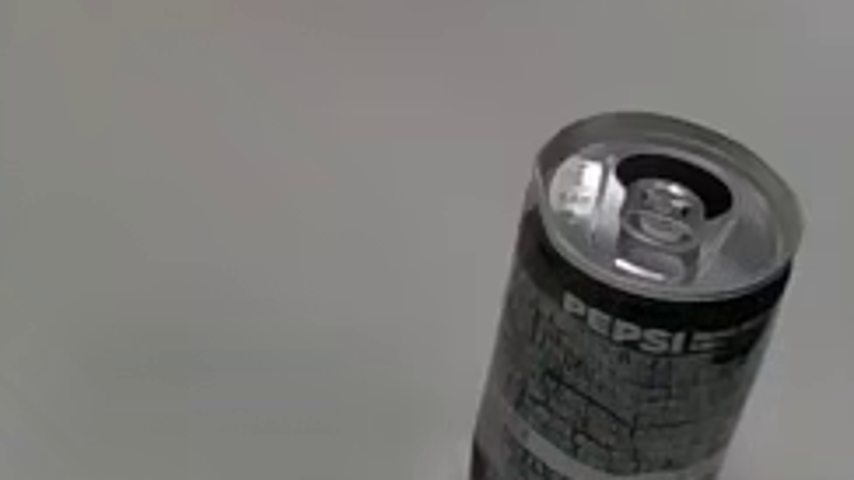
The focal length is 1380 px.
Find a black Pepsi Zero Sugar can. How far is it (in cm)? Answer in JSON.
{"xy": [642, 303], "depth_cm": 24.5}
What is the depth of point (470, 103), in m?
0.448
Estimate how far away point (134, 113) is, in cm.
42.1
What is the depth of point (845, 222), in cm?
43.0
